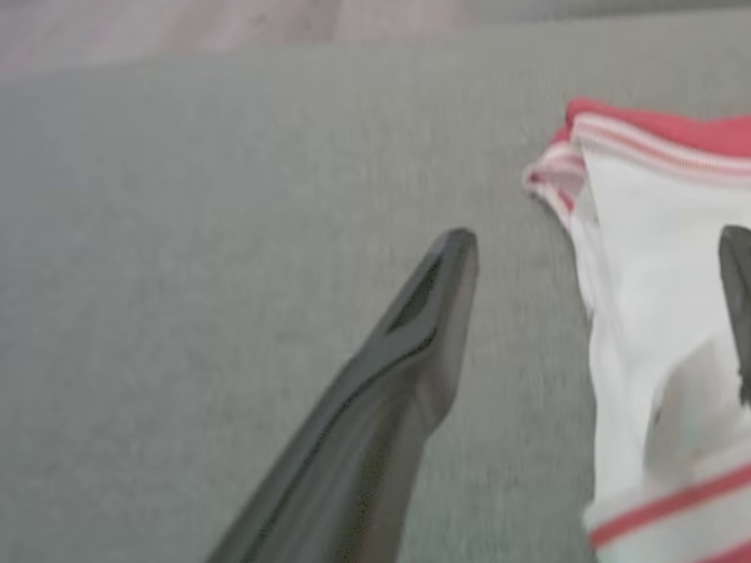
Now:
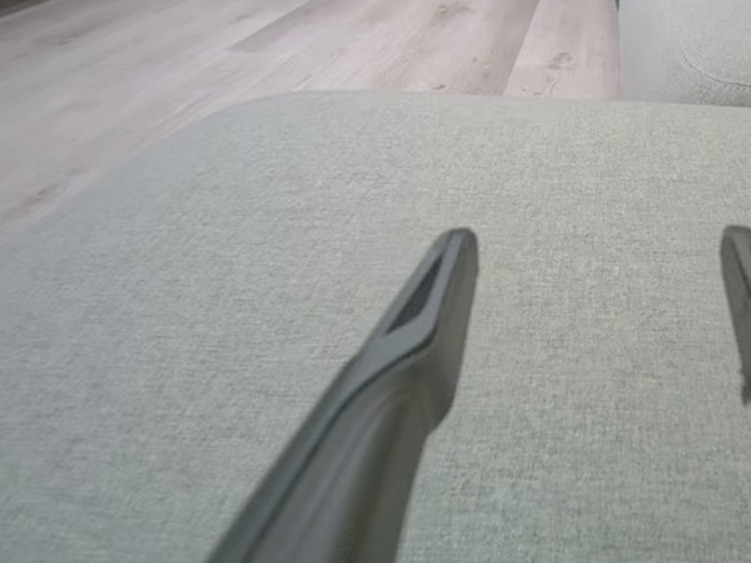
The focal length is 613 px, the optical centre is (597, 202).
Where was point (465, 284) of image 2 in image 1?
on the gripper
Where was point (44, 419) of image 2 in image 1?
out of view
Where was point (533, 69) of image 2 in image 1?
out of view
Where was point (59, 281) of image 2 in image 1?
out of view
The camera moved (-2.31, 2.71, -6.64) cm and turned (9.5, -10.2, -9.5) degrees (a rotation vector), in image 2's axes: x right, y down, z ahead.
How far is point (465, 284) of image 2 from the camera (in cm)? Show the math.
Same point in image 1: it moves with the camera, so can't triangulate
Depth: about 9.4 cm
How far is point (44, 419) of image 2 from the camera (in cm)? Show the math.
Same point in image 1: out of view, so can't triangulate
Depth: about 18.6 cm
